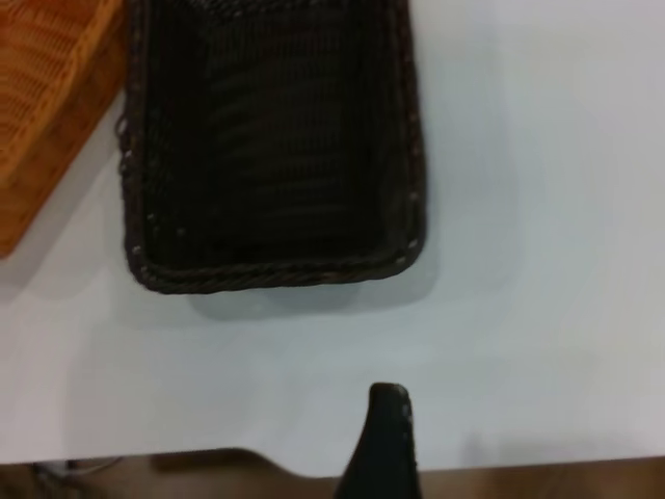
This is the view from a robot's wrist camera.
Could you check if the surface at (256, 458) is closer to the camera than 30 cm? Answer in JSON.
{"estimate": false}
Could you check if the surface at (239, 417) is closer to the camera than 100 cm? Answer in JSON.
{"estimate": true}
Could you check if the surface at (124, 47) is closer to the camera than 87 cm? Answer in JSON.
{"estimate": true}
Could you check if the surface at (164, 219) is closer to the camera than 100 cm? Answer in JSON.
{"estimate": true}
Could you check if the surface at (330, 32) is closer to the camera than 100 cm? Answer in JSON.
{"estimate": true}
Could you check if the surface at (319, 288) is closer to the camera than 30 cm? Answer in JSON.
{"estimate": false}
